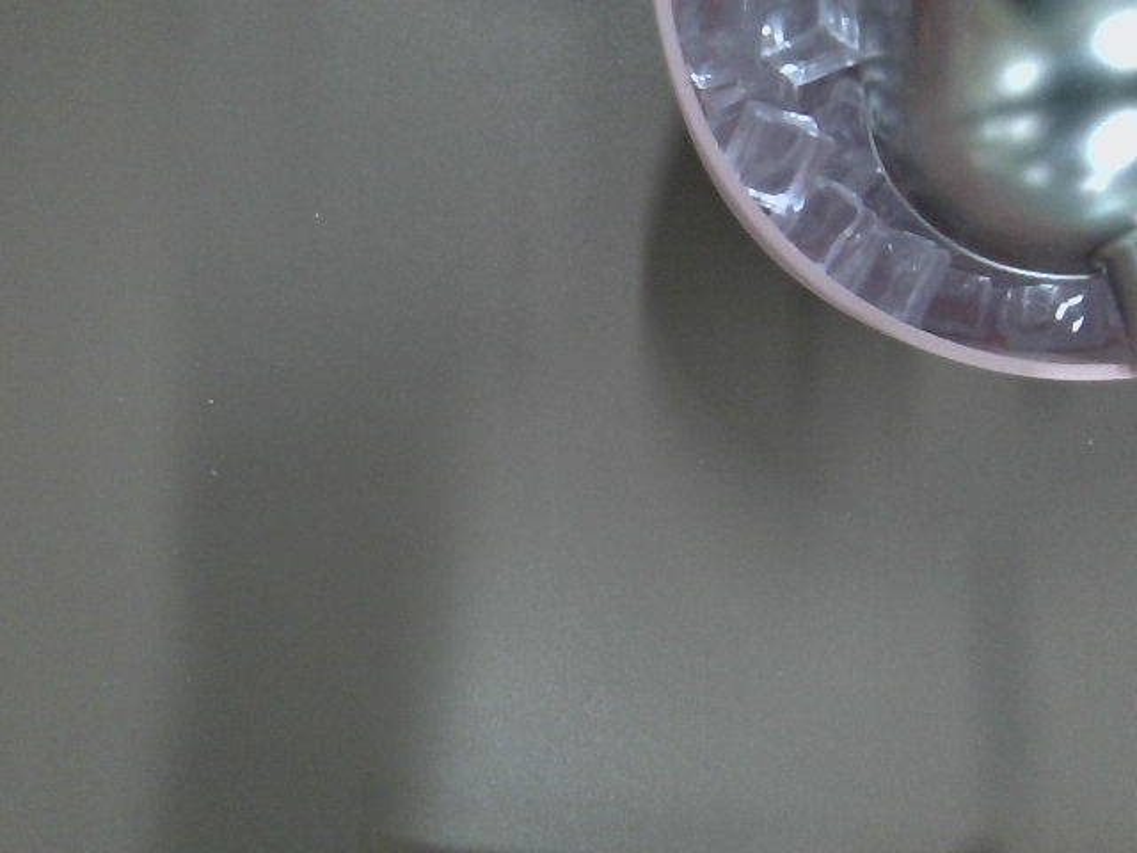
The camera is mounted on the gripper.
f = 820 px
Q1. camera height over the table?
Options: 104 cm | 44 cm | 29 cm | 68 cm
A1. 29 cm

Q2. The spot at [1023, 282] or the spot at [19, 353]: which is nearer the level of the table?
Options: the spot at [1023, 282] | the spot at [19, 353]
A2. the spot at [19, 353]

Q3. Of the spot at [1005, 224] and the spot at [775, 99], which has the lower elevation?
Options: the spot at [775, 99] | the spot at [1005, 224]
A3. the spot at [775, 99]

